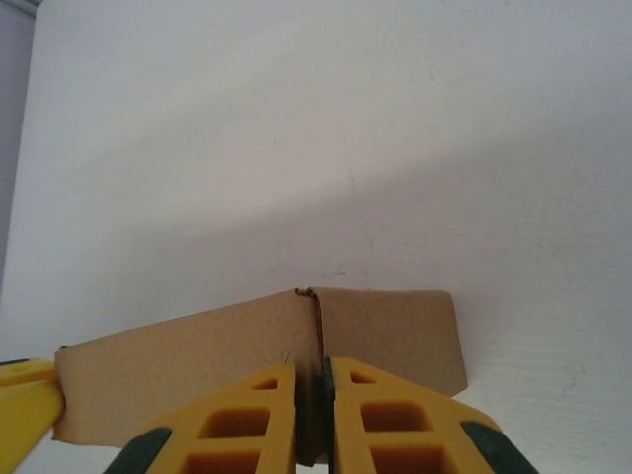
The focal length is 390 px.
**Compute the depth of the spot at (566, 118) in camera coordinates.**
15.2 cm.

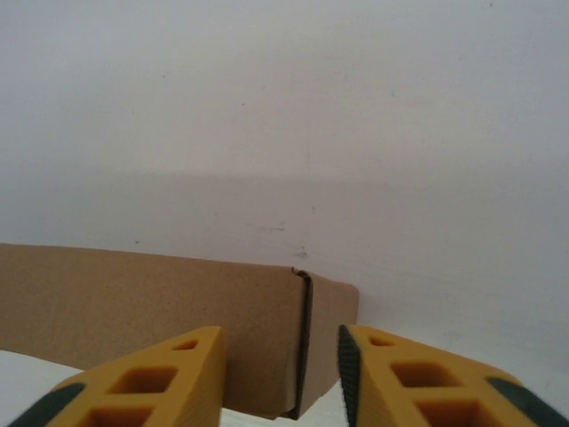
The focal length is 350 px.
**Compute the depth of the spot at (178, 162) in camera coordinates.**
25.7 cm.

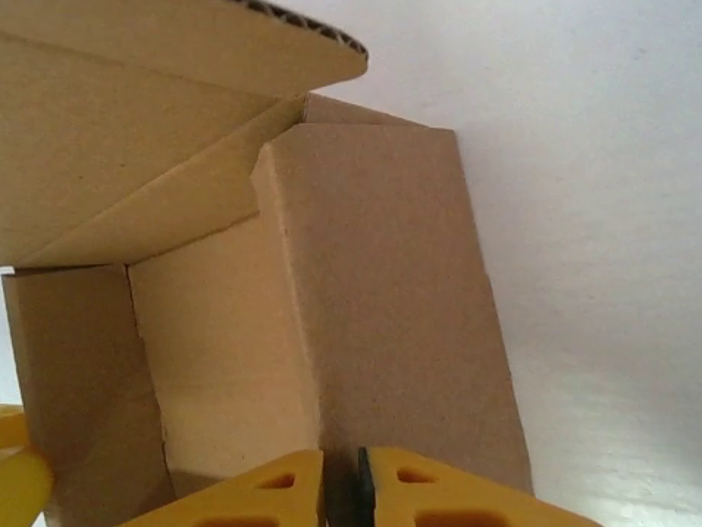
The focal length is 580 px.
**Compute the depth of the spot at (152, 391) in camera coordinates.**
19.5 cm.

